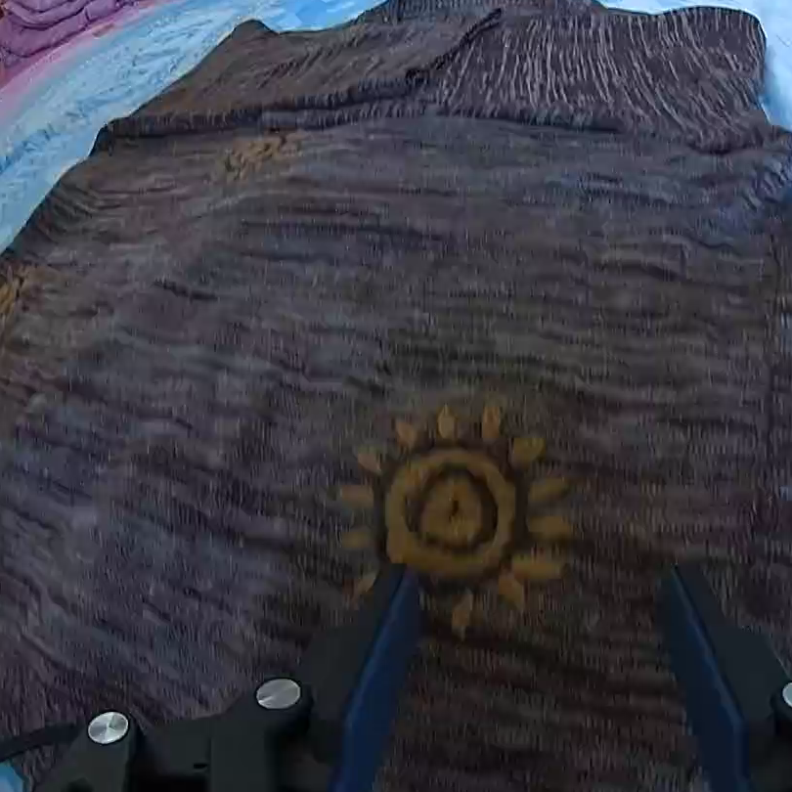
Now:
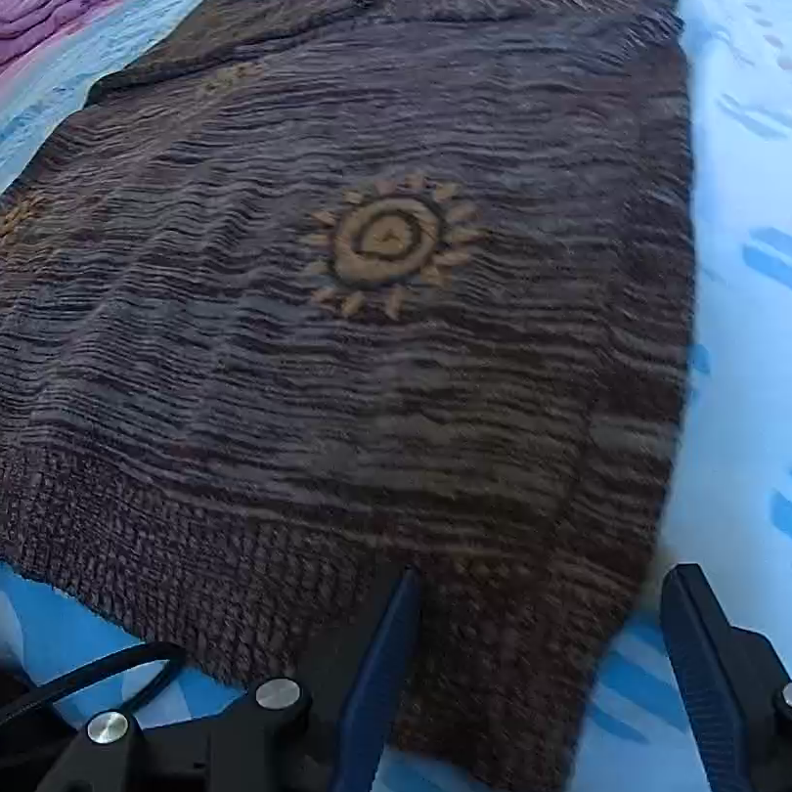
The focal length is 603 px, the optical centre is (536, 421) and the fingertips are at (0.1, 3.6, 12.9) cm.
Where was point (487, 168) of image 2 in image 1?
[580, 413]
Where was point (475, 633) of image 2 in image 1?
out of view
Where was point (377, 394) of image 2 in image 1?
[443, 737]
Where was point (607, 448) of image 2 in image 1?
out of view
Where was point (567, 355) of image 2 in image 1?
[669, 712]
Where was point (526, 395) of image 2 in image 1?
[620, 764]
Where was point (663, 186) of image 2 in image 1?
out of view
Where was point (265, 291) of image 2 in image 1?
[297, 562]
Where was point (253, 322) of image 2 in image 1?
[284, 605]
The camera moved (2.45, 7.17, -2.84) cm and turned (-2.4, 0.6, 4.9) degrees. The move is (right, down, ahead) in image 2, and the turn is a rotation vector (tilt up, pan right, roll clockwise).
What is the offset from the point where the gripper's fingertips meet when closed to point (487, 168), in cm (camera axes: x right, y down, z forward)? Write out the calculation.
Match in image 1: (580, 413)
Lens distortion: too large to triangulate
Depth ~ 18.1 cm
Right of the camera ~ -1.6 cm
Down from the camera ~ -8.1 cm
Offset = (right, down, depth) - fingertips = (-1.6, -8.1, 18.1) - (0.1, 3.6, 12.9) = (-1.7, -11.7, 5.2) cm
If I closed now, would that point be between the fingertips? no
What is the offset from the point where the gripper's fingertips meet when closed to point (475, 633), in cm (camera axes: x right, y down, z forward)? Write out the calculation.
Match in image 1: out of view, so can't triangulate
Depth ~ 11.9 cm
Right of the camera ~ -1.3 cm
Down from the camera ~ 4.4 cm
Offset = (right, down, depth) - fingertips = (-1.3, 4.4, 11.9) - (0.1, 3.6, 12.9) = (-1.4, 0.8, -1.0) cm
If I closed now, would that point be between the fingertips? yes
